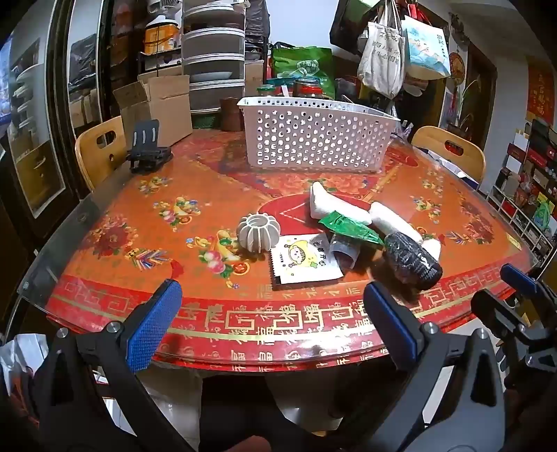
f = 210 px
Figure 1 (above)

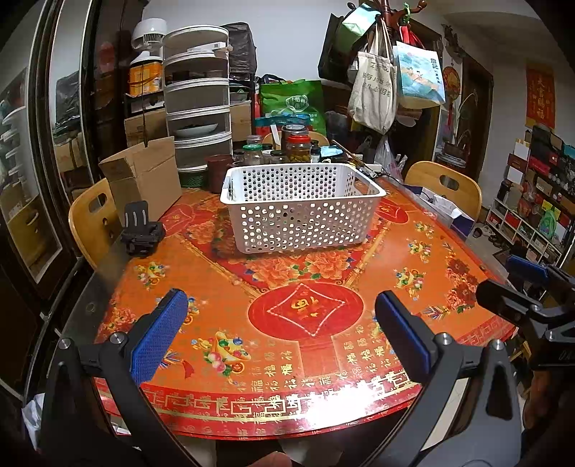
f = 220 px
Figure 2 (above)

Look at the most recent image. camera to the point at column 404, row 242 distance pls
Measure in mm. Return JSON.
{"result_mm": 461}
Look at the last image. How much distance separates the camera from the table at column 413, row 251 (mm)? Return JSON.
{"result_mm": 429}
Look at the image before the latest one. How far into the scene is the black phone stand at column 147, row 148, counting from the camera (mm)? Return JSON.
{"result_mm": 376}
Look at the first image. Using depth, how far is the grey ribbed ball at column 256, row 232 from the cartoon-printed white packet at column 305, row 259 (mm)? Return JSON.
{"result_mm": 55}
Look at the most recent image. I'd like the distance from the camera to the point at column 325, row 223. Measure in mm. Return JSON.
{"result_mm": 392}
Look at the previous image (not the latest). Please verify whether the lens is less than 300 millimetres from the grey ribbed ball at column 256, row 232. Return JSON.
{"result": true}
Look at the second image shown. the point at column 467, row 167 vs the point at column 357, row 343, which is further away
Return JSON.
{"result": "point at column 467, row 167"}
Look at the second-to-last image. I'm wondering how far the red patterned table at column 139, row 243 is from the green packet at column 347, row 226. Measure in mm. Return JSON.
{"result_mm": 242}
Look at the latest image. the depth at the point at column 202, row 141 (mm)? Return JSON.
{"result_mm": 653}
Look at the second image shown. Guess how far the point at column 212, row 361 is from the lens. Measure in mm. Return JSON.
{"result_mm": 243}
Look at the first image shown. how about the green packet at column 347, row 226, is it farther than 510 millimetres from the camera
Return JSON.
{"result": false}
